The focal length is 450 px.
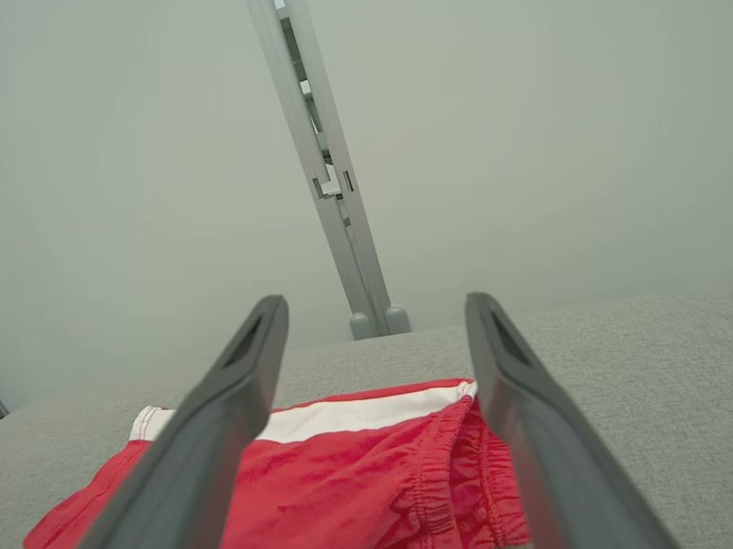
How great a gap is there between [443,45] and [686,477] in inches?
23.45

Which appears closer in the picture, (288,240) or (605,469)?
(605,469)

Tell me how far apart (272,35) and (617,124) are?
1.722 feet

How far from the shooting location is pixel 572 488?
0.213ft

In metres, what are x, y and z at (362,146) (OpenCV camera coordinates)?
(-0.005, -0.205, 0.717)

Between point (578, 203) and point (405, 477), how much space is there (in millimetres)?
609

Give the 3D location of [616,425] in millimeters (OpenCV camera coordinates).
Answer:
(160, 97, 288)

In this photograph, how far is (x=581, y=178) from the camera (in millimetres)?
683

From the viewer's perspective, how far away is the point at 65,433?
1.558 feet

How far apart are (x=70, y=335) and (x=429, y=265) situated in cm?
79.9

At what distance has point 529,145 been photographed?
2.217ft

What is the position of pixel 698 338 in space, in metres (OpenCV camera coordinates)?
(0.257, 0.050, 0.346)

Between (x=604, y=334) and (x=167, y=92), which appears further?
(x=167, y=92)

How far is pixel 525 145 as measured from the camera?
677 mm

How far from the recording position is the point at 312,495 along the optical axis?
0.770ft

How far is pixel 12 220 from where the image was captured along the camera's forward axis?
0.872 metres

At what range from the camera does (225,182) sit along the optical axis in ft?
2.545

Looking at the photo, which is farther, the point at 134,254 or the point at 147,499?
the point at 134,254

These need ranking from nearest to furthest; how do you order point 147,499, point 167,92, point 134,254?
point 147,499, point 167,92, point 134,254

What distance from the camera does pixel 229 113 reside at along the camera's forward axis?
726 millimetres

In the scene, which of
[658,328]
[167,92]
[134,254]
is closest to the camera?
[658,328]

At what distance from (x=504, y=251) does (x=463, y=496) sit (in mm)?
574

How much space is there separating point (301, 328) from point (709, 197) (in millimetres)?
706
